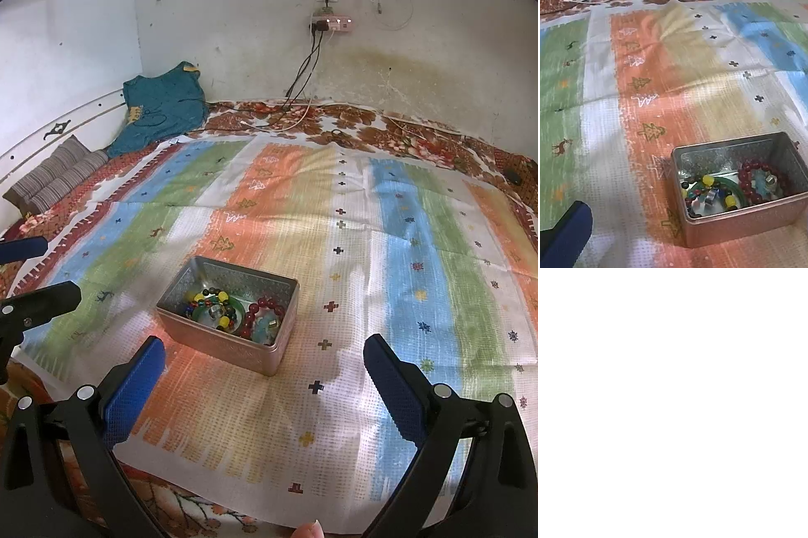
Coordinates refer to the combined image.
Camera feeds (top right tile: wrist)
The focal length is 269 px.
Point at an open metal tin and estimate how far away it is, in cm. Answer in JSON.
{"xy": [800, 176], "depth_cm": 27.9}
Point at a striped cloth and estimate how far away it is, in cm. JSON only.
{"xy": [608, 148], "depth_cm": 35.7}
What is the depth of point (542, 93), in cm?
43.6
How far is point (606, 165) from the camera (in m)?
0.335
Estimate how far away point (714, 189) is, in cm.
31.8
